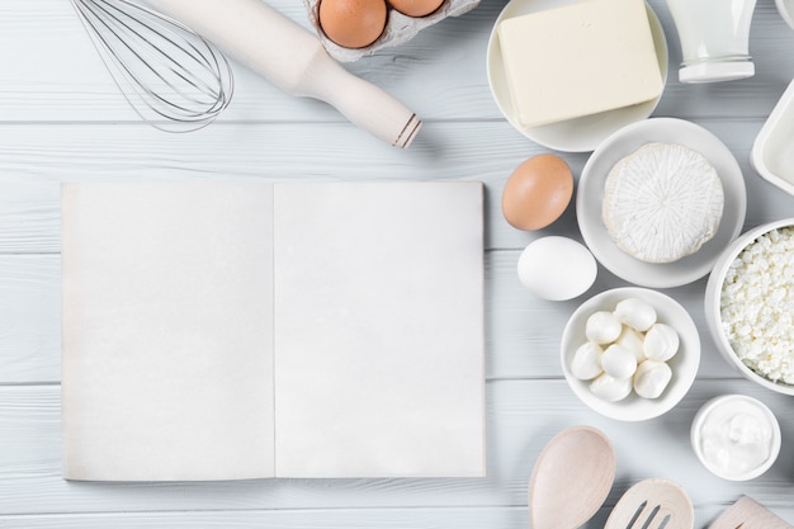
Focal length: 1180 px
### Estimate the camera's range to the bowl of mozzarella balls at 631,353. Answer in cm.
Roughly 81.4 centimeters.

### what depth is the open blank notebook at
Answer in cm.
Roughly 85.3 centimeters.

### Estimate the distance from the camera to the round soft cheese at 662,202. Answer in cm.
Roughly 81.1 centimeters.

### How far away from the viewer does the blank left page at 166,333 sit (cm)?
Roughly 85.3 centimeters.

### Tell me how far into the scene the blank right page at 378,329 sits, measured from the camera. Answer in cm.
Roughly 85.5 centimeters.

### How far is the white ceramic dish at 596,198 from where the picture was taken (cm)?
Roughly 83.9 centimeters.

